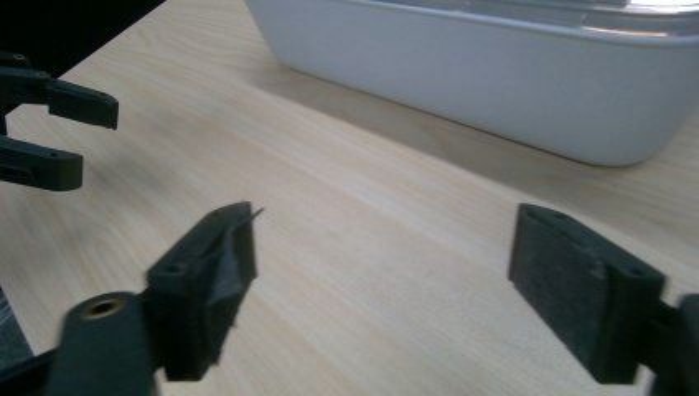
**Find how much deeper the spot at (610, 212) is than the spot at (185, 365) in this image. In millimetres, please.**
around 112mm

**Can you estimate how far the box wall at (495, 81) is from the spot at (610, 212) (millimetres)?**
around 88mm

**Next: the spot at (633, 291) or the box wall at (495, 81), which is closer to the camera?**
the spot at (633, 291)

